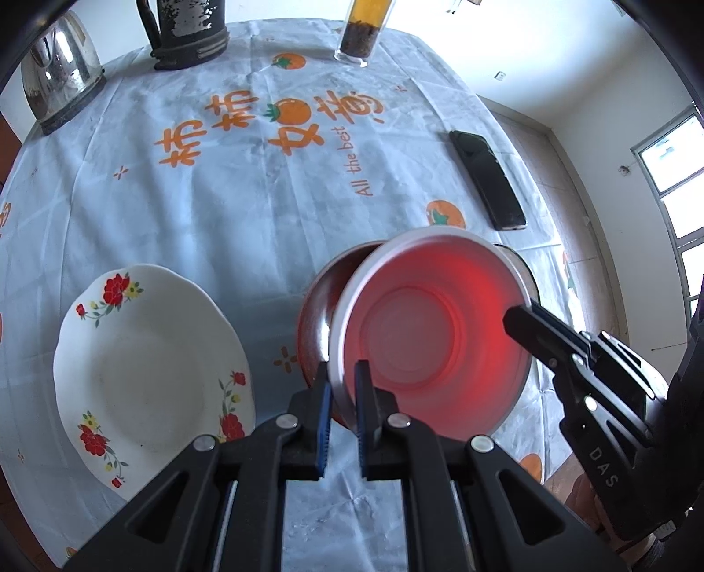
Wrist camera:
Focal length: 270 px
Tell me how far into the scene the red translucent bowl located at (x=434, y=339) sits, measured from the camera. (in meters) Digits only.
0.160

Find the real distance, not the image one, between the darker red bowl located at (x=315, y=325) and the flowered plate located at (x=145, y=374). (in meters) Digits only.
0.141

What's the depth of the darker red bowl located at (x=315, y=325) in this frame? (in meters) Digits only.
0.156

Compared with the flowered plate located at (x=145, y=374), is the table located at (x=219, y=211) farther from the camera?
yes

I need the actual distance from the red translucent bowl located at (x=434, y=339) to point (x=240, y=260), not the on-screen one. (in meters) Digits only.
0.160

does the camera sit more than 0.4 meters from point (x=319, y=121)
no

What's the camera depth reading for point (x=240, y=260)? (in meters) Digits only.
0.209

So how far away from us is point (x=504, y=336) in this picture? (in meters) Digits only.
0.136

